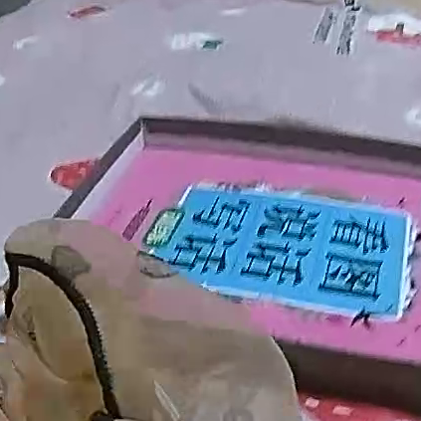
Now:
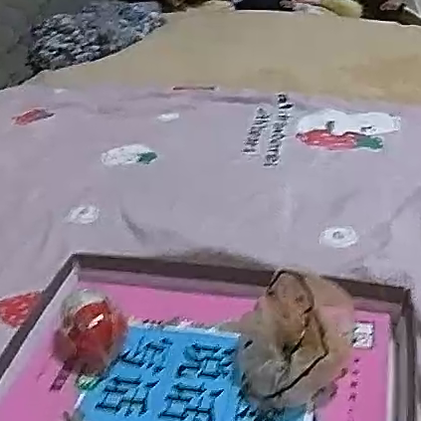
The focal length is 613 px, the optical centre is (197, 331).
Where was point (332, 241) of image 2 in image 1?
[416, 121]
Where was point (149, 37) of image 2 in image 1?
out of view
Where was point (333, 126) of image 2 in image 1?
[404, 28]
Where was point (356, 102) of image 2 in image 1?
out of view
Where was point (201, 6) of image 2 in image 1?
out of view
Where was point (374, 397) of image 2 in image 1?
out of view
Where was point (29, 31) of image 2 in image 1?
out of view
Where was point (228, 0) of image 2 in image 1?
out of view
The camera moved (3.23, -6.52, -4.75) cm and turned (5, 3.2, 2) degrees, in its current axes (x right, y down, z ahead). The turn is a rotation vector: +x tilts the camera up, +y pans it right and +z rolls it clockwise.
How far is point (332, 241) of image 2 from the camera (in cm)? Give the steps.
Match in image 1: (416, 121)
Lens distortion: too large to triangulate
Estimated depth ≈ 58.4 cm
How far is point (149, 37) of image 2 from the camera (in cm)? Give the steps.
Match in image 1: out of view, so can't triangulate
Estimated depth ≈ 135.7 cm
